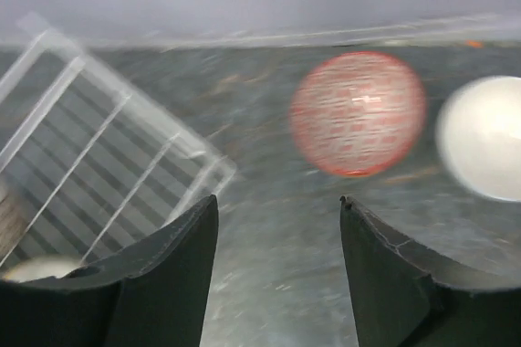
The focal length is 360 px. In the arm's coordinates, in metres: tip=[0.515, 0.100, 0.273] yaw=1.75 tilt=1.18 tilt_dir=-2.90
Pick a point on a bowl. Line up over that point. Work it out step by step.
Bowl: pixel (505, 136)
Going straight down, the gripper lands at: (319, 246)
Gap right in the picture ≈ 0.189 m
Gap up in the picture ≈ 0.099 m
Picture right, in the arm's axes = (cos(yaw), sin(yaw)) = (cos(1.75), sin(1.75)) = (-0.178, 0.984)
Picture up, in the arm's axes = (-sin(yaw), cos(yaw)) = (-0.984, -0.178)
Move = gap right × picture right + gap up × picture up = 0.189 × (-0.178, 0.984) + 0.099 × (-0.984, -0.178) = (-0.131, 0.168) m
Target = tip + move = (0.515, 0.100) + (-0.131, 0.168) = (0.384, 0.268) m
Length of the move = √((-0.131)² + 0.168²) = 0.213 m
Lined up already (within 0.02 m)? 0.213 ≥ 0.02, so no
